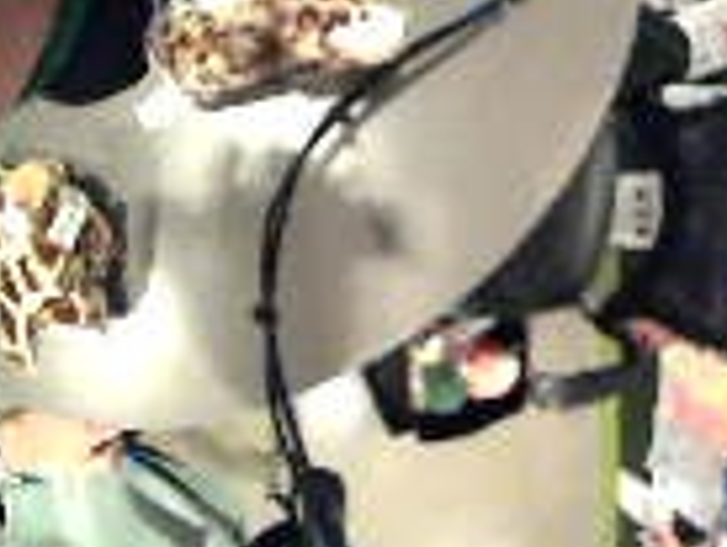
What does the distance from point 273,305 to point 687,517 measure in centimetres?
120.3

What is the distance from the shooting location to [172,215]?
29.0 centimetres

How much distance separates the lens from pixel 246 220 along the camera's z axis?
299mm

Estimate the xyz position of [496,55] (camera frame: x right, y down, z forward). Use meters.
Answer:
(0.097, -0.173, 0.305)

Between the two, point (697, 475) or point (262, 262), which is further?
point (697, 475)

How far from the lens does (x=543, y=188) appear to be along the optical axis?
33.5 centimetres

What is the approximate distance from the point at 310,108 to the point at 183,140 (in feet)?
0.30

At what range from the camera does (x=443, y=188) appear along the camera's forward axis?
319 millimetres

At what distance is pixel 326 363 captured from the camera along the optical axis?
1.085 ft

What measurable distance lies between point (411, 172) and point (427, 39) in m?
0.10

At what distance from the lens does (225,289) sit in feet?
1.00

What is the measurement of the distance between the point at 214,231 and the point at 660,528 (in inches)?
53.69

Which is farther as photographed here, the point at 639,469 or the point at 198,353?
the point at 639,469

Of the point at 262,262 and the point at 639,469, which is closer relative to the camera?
the point at 262,262

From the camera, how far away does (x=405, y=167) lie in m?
0.31

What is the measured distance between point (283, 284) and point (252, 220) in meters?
0.05

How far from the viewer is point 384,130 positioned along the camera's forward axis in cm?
30.3

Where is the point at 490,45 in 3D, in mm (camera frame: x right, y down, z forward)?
(92, -181, 302)

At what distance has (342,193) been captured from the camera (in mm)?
307

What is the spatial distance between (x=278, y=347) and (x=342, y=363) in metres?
0.05

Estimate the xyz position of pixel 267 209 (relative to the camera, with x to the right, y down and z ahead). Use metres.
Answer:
(-0.067, -0.041, 0.298)
